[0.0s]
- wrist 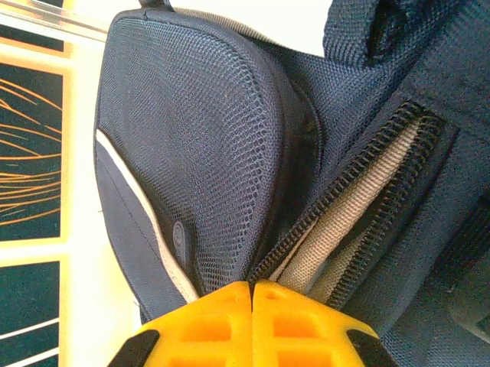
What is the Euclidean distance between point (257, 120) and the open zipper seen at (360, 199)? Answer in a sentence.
A straight line from point (257, 120) to the open zipper seen at (360, 199) would be 4.0 cm long.
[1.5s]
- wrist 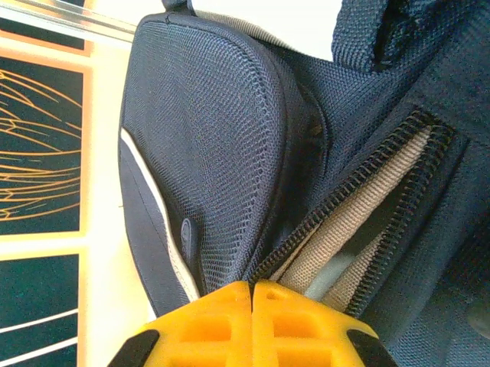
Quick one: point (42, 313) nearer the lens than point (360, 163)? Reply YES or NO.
NO
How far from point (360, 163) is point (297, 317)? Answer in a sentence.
The vector from point (297, 317) to point (360, 163) has a length of 4.2 cm.
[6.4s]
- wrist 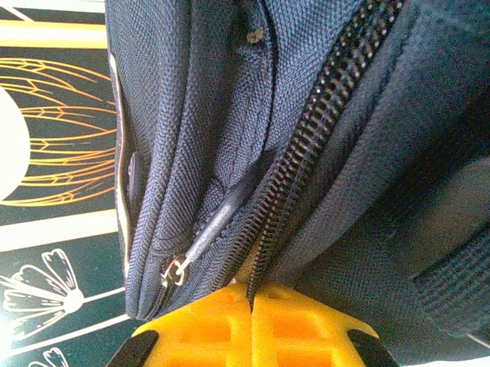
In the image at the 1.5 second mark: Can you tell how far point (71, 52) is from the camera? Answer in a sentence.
Point (71, 52) sits 57.0 cm from the camera.
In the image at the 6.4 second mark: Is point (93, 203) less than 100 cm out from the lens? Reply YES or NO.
YES
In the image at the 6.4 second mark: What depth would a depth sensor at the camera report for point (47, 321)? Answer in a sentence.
Measured from the camera, point (47, 321) is 53.7 cm away.
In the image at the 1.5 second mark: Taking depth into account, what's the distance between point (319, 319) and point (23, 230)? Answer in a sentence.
The direct distance between point (319, 319) and point (23, 230) works out to 61.1 cm.
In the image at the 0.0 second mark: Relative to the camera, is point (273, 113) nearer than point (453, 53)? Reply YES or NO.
NO
